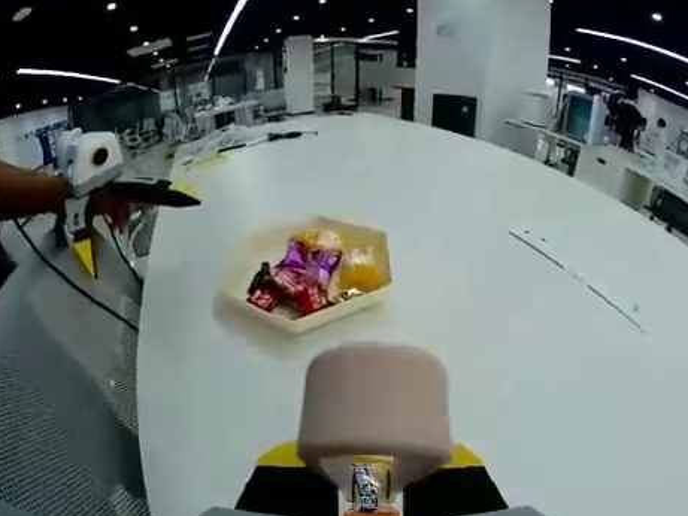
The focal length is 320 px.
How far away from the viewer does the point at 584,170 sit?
1.754 metres

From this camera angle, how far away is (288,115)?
600.2cm

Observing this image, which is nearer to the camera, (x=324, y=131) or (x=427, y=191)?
(x=427, y=191)

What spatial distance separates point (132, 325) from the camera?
35.8cm

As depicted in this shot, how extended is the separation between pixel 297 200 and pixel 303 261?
10.23 inches

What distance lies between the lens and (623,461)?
0.147m

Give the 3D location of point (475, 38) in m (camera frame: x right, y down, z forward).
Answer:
(1.144, -2.146, 2.262)

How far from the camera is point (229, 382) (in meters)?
0.266

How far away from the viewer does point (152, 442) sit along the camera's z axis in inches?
8.17

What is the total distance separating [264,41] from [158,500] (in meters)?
7.315

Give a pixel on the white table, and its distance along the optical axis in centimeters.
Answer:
(617,387), 21.4 centimeters

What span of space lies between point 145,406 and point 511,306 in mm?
416

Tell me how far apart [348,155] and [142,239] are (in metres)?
1.103

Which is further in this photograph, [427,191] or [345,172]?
[345,172]

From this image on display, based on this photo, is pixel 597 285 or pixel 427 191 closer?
pixel 597 285

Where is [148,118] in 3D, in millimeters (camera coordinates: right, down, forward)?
(-4228, -3134, 5378)

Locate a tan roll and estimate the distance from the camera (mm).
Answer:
(375,401), 56 mm

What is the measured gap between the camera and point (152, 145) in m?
5.688

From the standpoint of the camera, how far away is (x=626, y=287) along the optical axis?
352 millimetres
